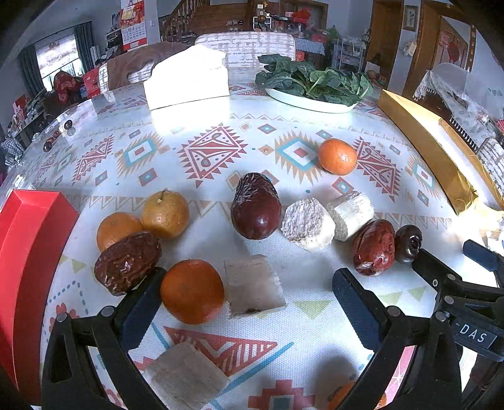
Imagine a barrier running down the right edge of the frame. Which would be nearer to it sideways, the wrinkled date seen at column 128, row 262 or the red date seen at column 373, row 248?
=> The red date
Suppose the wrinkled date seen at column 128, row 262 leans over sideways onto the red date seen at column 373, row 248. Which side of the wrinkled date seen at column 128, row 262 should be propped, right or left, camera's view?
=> Right
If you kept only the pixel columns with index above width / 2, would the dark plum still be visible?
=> Yes
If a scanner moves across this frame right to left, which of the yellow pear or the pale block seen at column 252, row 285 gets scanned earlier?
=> The pale block
